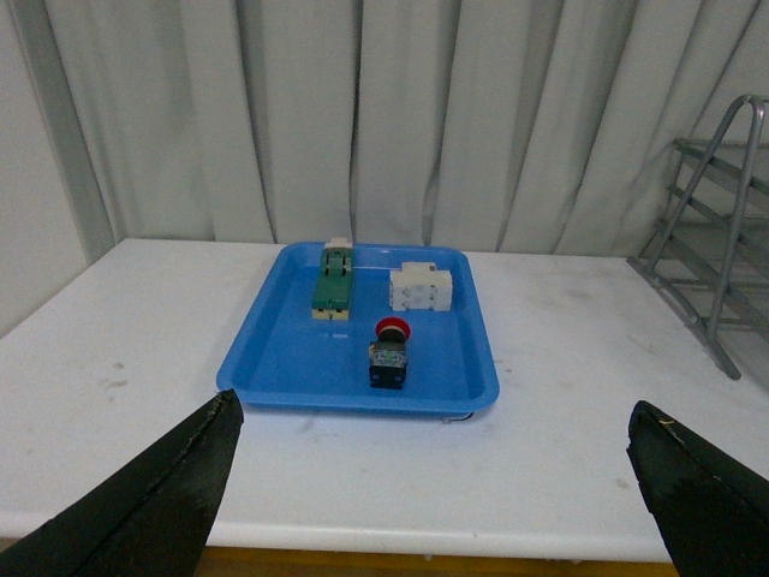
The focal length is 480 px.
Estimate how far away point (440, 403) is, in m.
0.432
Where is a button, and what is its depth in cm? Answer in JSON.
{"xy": [389, 350], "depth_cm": 47.6}
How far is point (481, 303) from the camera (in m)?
0.627
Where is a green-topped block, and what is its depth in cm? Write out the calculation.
Location: (332, 280)
Edge pixels: (317, 278), (353, 281)
Span in pixels = √((353 - 317)² + (281 - 278)²) = 36 px
Physical span ≈ 4.5 cm
Depth = focal length × physical span / span in pixels = 480 × 4.5 / 36 = 60.0 cm
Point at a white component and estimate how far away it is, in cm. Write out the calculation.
Location: (421, 289)
Edge pixels: (389, 286), (452, 286)
Span in pixels = 452 - 389 = 63 px
Physical span ≈ 7.7 cm
Depth = focal length × physical span / span in pixels = 480 × 7.7 / 63 = 58.7 cm
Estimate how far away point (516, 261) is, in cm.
72.9
